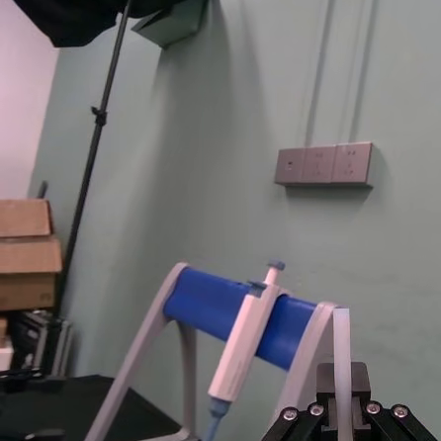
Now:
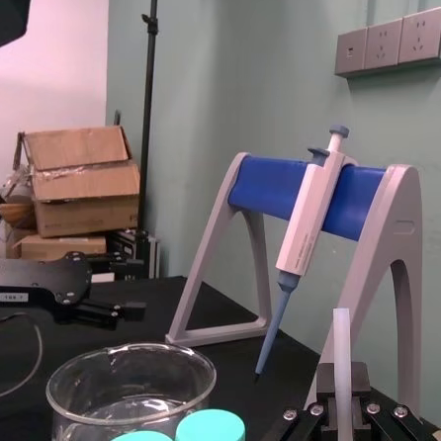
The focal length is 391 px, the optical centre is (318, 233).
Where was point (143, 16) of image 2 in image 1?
[93, 108]
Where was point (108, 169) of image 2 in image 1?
[24, 244]
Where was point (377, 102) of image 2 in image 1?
[311, 212]
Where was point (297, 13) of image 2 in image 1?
[243, 123]
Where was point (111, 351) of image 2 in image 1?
out of view
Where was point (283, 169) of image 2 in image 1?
[221, 288]
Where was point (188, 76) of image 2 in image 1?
[129, 160]
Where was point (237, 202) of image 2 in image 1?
[173, 314]
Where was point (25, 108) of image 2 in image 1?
out of view
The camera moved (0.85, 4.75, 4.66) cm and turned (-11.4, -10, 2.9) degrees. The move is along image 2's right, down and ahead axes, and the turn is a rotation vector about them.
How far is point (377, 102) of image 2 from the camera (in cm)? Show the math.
Same point in image 1: (311, 212)
Lens distortion: small
Corrected for the turn = (311, 212) rotated by (11.4, 10, -2.9) degrees = (378, 130)
Disparity in y = 130 - 102 = 28 px
Pixels from centre = 130 - 233 = -103 px
Depth = (focal length * move down - pixels from centre * move ahead) / disparity = (391 * 4.75 - (-103) * 4.66) / 28 = (1857.25 - (-479.98)) / 28 = 2337.23 / 28 = 83.5 cm
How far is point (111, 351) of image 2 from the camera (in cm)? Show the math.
Same point in image 1: out of view, so can't triangulate
Depth by eye ~ 26.9 cm
